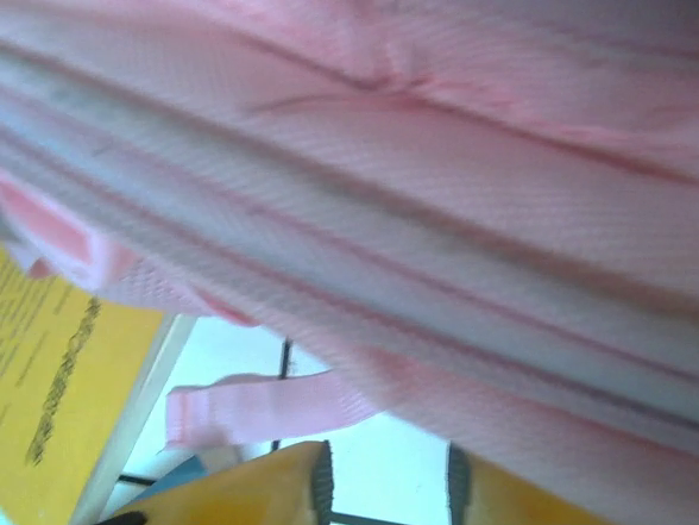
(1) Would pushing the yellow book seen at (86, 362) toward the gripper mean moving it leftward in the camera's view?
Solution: No
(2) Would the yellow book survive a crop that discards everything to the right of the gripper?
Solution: Yes
